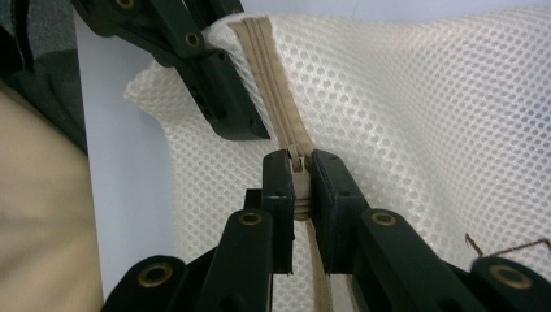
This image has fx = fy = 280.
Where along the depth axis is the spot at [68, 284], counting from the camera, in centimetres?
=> That's 18.0 centimetres.
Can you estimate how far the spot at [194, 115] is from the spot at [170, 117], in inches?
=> ~0.5 inches
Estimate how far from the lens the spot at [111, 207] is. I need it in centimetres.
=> Estimated at 15.8 centimetres.
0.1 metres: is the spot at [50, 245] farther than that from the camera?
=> Yes
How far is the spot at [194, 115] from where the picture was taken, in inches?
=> Approximately 6.1 inches.
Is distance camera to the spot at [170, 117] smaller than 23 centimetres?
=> Yes
